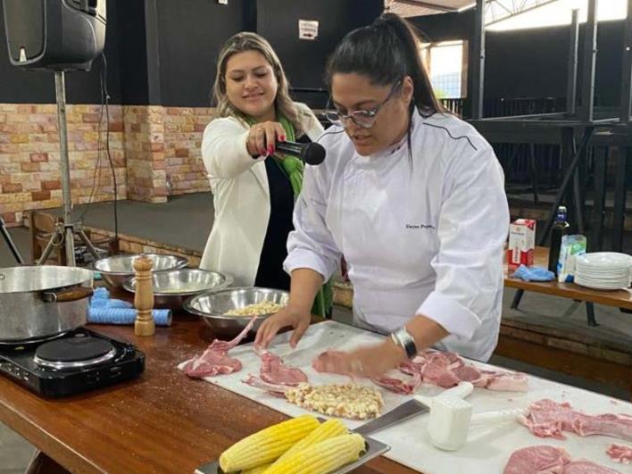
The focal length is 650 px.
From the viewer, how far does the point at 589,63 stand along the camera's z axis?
12.0 ft

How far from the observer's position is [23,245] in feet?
18.6

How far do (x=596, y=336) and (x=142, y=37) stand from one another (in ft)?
18.6

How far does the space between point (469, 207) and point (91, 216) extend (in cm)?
569

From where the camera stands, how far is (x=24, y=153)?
649 centimetres

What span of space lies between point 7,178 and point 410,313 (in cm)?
591

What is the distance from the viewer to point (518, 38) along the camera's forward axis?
28.2 feet

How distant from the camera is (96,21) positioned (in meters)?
2.69

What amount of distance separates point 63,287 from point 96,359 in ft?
0.65

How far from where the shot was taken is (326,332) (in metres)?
1.58

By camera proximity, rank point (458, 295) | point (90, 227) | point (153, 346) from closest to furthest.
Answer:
point (458, 295)
point (153, 346)
point (90, 227)

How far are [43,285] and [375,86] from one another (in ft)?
3.06

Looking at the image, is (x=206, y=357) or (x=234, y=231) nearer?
(x=206, y=357)

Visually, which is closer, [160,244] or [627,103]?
[627,103]

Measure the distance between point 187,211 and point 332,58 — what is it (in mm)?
5371

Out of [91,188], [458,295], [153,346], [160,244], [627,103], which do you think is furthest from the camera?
[91,188]

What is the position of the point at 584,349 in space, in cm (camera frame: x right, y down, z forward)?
(123, 52, 299)

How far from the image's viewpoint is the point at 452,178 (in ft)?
4.46

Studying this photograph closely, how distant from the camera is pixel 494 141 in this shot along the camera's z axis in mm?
4333

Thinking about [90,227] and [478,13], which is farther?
[90,227]

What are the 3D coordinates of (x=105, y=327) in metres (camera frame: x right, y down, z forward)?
(-0.52, 0.23, 1.63)

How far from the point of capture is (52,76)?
6.67m

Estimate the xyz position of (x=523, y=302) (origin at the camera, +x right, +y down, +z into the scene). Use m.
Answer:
(1.25, 0.39, 3.91)
